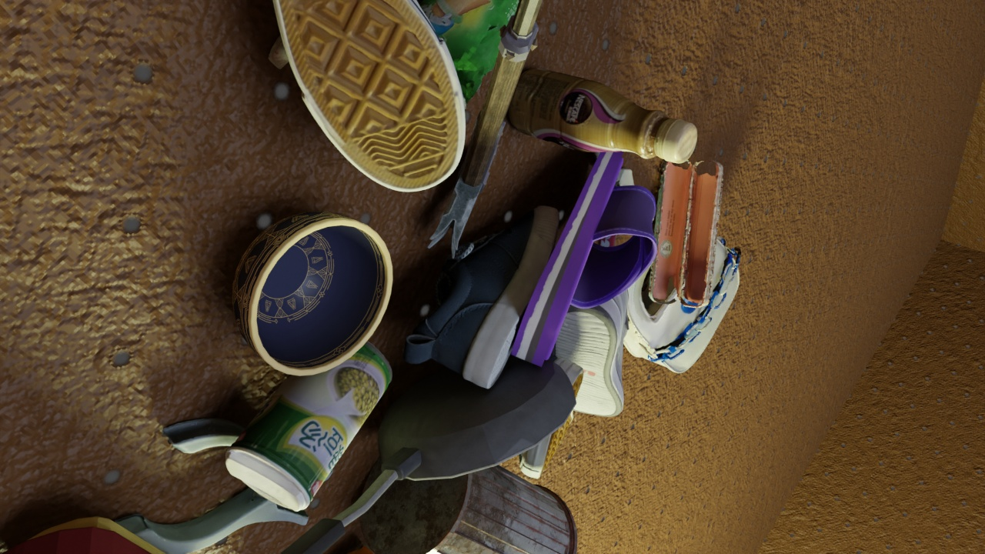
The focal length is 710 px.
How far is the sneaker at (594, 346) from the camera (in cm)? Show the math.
Edge pixels: (617, 295), (612, 417)
Real size across the view: about 14.2 cm
Size in the image = sqrt((617 - 612)^2 + (417 - 295)^2) = 122 px
Distance = focal length * real size / size in the image = 710 * 14.2 / 122 = 82.6 cm
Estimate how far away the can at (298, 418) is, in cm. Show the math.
Edge pixels: (367, 344), (263, 497)
Real size across the view: about 13.6 cm
Size in the image = sqrt((367 - 263)^2 + (497 - 344)^2) = 185 px
Distance = focal length * real size / size in the image = 710 * 13.6 / 185 = 52.2 cm
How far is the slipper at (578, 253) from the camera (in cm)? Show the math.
Edge pixels: (622, 154), (523, 360)
Real size across the view: about 21.1 cm
Size in the image = sqrt((622 - 523)^2 + (360 - 154)^2) = 229 px
Distance = focal length * real size / size in the image = 710 * 21.1 / 229 = 65.4 cm
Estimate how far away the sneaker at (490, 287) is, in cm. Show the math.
Edge pixels: (542, 206), (471, 383)
Real size across the view: about 17.0 cm
Size in the image = sqrt((542 - 471)^2 + (383 - 206)^2) = 191 px
Distance = focal length * real size / size in the image = 710 * 17.0 / 191 = 63.2 cm
